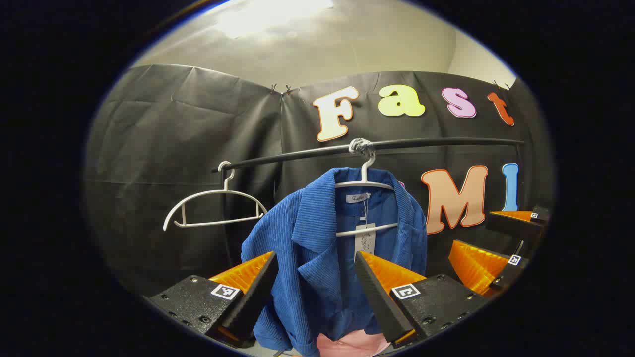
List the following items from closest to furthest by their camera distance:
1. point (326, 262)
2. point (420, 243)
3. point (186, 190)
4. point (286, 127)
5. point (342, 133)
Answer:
point (326, 262)
point (420, 243)
point (186, 190)
point (342, 133)
point (286, 127)

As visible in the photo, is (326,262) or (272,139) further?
(272,139)

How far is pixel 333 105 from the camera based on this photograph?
77.1cm

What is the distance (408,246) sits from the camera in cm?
23.8

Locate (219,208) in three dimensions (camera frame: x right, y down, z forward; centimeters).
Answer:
(-38.4, 12.6, 53.3)

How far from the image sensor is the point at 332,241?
0.195 meters

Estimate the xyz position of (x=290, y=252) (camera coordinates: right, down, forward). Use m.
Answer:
(-0.034, 0.107, 0.184)

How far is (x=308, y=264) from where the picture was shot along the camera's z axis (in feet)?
0.588

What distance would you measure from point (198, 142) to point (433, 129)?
3.280 feet

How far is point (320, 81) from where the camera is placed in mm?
1017

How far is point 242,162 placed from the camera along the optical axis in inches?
14.26

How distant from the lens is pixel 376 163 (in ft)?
2.097

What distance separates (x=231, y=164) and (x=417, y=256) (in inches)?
20.30

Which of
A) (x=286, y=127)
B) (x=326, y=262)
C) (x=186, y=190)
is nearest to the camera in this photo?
(x=326, y=262)

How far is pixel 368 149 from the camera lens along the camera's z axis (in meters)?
0.275

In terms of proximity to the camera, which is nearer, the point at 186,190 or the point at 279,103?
the point at 186,190

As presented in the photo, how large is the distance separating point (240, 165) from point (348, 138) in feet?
1.733

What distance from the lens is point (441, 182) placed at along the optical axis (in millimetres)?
480

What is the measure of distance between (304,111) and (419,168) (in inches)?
28.81

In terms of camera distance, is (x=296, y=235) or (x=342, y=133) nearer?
(x=296, y=235)

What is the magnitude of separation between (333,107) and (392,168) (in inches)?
18.80

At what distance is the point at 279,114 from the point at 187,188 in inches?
30.60

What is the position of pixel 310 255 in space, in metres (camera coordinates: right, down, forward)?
(-0.009, 0.116, 0.195)
